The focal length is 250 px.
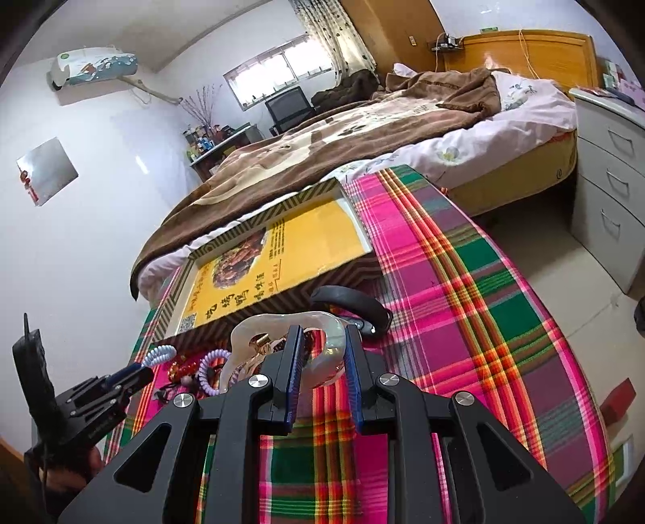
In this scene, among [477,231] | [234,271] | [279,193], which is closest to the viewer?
[477,231]

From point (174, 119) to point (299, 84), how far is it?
1455 mm

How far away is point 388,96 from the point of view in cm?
137.1

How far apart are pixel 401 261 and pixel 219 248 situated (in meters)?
0.349

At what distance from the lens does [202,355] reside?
270 mm

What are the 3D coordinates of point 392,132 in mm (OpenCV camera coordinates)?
(254, -492, 759)

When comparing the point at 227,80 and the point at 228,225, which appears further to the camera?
the point at 227,80

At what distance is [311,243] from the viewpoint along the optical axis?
0.337m

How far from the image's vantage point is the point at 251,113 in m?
2.291

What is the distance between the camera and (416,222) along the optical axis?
10.97 inches

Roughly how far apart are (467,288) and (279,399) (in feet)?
0.605

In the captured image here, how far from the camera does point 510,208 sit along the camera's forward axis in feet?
2.702

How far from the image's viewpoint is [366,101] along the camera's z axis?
157.0 cm

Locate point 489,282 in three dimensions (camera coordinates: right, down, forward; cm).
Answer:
(14.7, 1.0, 17.9)

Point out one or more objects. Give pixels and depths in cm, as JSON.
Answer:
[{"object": "box", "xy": [274, 258], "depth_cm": 34.8}]

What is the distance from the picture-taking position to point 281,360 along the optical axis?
0.300ft

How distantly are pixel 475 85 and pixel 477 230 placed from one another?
1.047 metres

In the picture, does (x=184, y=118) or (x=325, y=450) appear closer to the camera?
(x=325, y=450)
